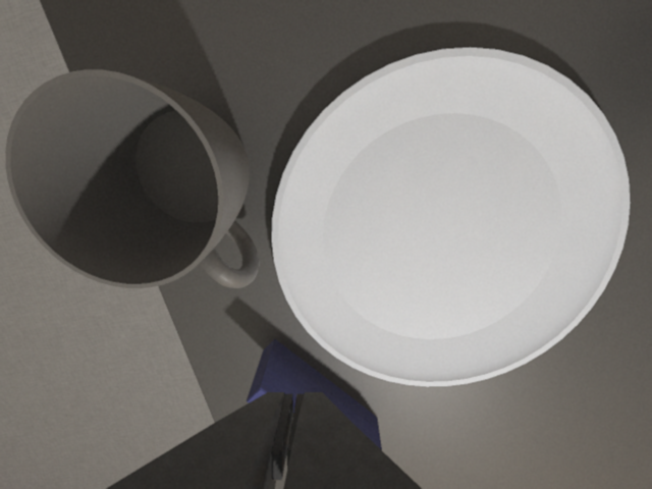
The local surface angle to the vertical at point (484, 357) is 68 deg.
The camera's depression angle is 72 deg.
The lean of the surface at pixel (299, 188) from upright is 66 deg.
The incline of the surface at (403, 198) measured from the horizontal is 0 deg.
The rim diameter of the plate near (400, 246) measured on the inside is 214 mm.
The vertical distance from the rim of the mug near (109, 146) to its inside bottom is 81 mm.
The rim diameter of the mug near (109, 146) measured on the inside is 89 mm.
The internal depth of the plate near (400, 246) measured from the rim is 12 mm.
